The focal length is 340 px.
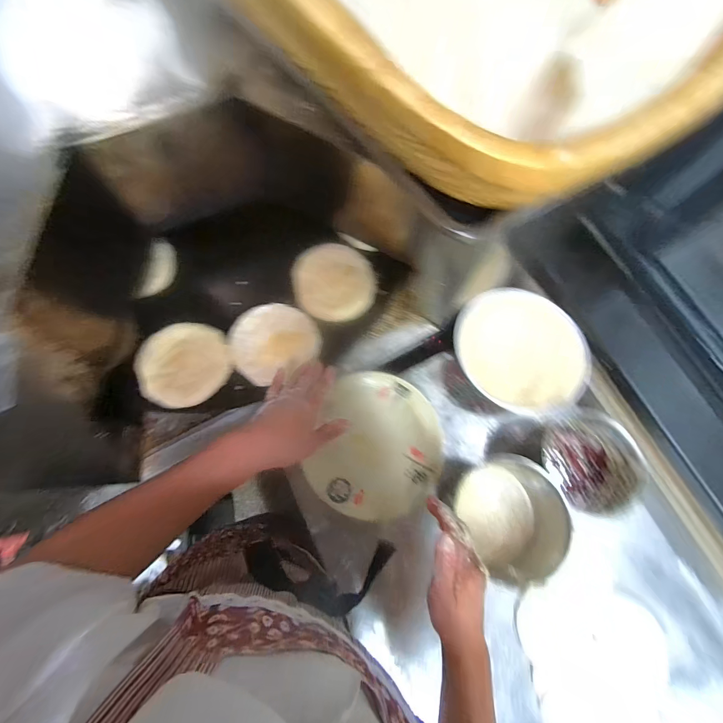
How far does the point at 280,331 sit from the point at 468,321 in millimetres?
341

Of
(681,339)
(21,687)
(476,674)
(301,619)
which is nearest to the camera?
(21,687)

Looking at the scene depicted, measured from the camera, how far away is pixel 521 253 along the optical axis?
2.303 feet

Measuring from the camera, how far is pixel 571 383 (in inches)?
24.14

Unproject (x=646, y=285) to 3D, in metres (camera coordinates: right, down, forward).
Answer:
(0.525, -0.140, 0.632)

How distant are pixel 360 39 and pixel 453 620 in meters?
0.515

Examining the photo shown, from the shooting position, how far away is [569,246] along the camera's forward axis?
2.219 ft

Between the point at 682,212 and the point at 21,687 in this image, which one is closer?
the point at 21,687

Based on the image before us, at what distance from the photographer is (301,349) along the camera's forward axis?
1.977ft

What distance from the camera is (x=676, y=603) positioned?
59.1cm

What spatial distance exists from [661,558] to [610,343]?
383 mm

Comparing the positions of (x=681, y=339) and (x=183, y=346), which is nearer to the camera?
(x=183, y=346)

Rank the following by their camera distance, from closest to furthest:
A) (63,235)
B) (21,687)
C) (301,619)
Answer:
(21,687)
(301,619)
(63,235)

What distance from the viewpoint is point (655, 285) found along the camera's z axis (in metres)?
0.631

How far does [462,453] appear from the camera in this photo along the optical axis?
63.5 centimetres

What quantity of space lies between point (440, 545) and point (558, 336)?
45.3 centimetres

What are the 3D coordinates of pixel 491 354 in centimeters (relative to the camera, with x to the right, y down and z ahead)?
(23.7, -1.4, 62.3)

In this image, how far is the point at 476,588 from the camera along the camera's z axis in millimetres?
365

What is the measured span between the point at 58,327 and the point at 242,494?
3.766 feet

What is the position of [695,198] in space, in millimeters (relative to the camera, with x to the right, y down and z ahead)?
(528, -258, 542)

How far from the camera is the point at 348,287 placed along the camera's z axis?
2.042 feet

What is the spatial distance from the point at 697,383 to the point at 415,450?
52.3cm

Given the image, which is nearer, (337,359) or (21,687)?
(21,687)
